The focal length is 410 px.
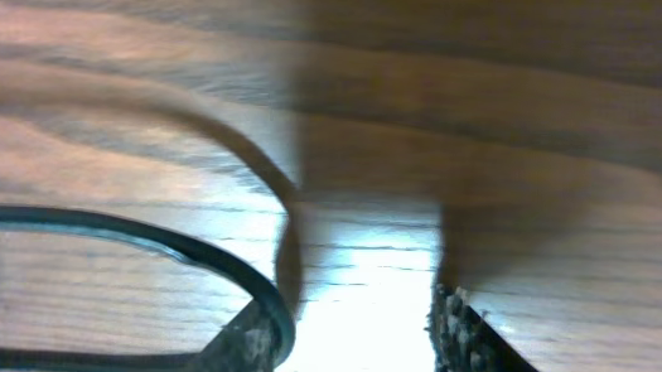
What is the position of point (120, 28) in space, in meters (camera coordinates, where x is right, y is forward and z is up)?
(-0.043, 0.085, 0.032)

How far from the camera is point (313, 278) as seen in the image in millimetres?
101

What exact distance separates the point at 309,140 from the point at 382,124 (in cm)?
1.6

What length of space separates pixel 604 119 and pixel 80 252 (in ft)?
0.42

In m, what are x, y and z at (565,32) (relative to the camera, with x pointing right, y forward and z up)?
(0.042, 0.071, 0.027)

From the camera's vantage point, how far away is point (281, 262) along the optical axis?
10.1cm

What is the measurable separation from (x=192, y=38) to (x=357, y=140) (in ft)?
0.13

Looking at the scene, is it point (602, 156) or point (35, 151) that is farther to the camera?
point (35, 151)

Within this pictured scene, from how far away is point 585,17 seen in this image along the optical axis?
0.07m

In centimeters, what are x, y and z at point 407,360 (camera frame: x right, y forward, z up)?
(2.0, 10.6, -4.6)

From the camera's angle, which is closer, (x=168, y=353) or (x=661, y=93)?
(x=661, y=93)

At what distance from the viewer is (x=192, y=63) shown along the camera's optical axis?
3.35 inches

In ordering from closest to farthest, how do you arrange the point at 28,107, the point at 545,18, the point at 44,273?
the point at 545,18
the point at 28,107
the point at 44,273

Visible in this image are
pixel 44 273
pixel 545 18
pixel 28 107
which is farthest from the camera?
pixel 44 273

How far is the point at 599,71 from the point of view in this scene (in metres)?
0.07

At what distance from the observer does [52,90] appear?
93 mm

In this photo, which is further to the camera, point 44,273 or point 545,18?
point 44,273

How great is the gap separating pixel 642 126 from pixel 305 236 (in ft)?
0.24

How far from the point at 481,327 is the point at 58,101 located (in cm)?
10.2

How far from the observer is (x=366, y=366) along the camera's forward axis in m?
0.11

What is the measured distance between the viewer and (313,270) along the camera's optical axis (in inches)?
3.94

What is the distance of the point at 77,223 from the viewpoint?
10.5 cm
